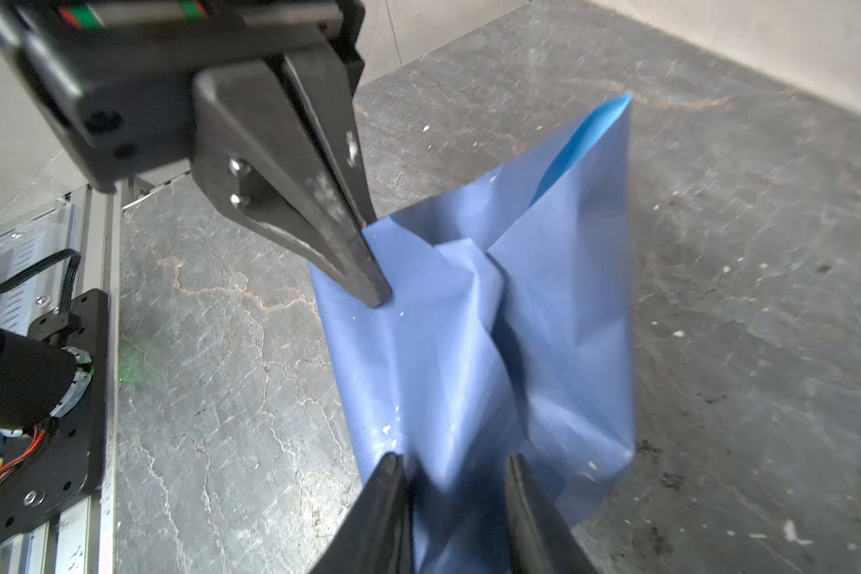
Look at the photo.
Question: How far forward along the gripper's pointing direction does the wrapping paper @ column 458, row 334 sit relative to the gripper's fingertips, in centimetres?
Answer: ~1.7 centimetres.

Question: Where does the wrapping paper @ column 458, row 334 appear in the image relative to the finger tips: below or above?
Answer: Above.

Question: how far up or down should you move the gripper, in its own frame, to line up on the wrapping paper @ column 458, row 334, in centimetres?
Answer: Up 3.1 centimetres.

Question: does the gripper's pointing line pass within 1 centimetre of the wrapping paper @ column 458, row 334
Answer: No.

